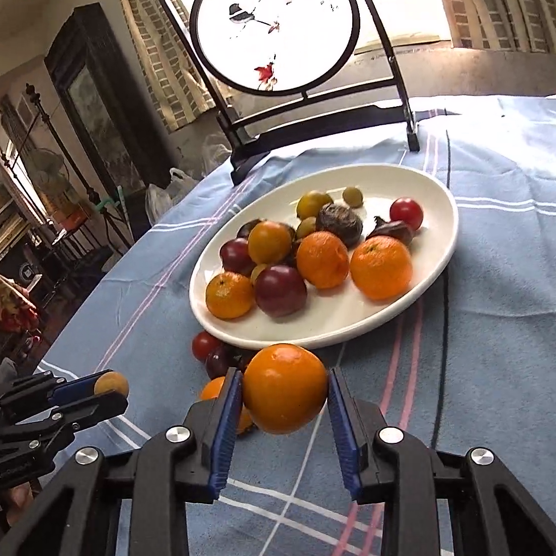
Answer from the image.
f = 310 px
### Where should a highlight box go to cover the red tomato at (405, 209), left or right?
right

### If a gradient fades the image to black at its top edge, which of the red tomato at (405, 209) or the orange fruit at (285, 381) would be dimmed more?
the red tomato

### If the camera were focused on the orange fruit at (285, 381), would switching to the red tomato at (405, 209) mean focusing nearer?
no

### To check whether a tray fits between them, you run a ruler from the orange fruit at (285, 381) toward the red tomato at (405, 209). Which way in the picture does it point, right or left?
right

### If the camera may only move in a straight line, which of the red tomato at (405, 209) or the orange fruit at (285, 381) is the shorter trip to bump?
the orange fruit

